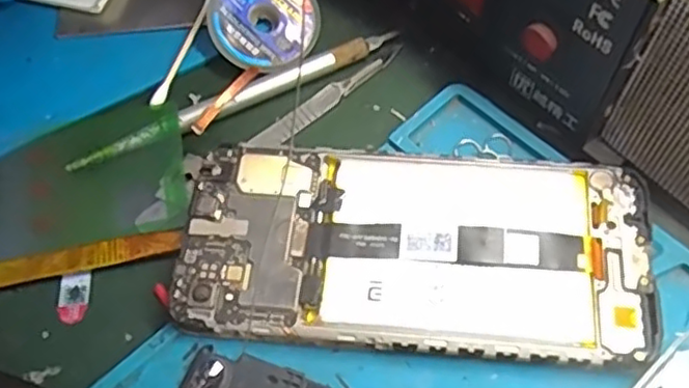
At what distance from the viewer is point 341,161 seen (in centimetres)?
25.2

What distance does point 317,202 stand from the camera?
246mm

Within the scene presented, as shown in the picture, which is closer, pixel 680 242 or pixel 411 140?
pixel 680 242

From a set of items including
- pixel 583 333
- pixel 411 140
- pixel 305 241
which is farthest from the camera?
pixel 411 140

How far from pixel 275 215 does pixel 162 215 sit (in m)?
0.047

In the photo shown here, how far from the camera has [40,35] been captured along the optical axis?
1.001 ft

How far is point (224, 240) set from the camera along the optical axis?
0.794ft

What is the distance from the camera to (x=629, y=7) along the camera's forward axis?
0.197 m

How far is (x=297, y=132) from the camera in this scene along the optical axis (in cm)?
27.5

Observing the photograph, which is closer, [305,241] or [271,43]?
[305,241]

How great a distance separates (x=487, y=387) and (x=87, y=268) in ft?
0.483

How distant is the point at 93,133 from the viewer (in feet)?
0.899

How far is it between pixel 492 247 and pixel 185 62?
152 mm

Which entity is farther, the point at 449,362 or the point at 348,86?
the point at 348,86

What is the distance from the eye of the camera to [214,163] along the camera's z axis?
25.6 centimetres

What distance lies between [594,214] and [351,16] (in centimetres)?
13.5

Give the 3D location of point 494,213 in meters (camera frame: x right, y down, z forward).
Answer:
(0.052, 0.007, 0.235)

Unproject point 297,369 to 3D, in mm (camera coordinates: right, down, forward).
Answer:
(-16, 58, 224)

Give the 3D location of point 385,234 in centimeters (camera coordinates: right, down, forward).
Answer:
(1.4, 1.4, 23.6)

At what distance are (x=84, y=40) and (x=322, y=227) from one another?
14.5 centimetres

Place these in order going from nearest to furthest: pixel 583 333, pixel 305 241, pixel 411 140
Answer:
pixel 583 333 → pixel 305 241 → pixel 411 140

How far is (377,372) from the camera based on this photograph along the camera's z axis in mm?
224

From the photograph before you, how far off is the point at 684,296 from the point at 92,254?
21.0cm
